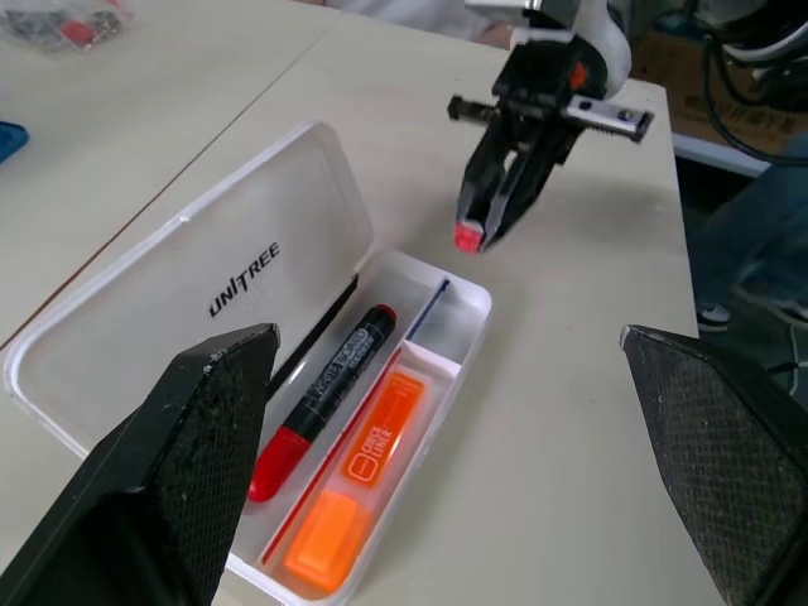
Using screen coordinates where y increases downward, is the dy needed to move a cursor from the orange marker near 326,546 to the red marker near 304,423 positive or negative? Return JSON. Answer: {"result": "negative"}
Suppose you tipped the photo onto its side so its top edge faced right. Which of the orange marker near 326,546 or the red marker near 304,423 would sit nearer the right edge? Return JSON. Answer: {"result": "the red marker"}
